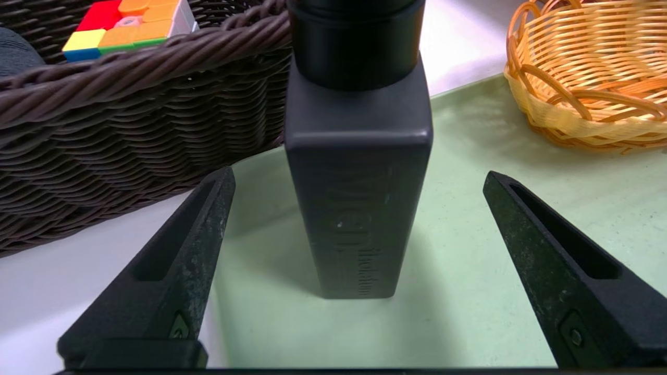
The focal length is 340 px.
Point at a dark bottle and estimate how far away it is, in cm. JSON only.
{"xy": [359, 197], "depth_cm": 8.5}
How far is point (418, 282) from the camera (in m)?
0.155
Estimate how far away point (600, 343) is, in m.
0.069
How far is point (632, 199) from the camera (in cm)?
17.2
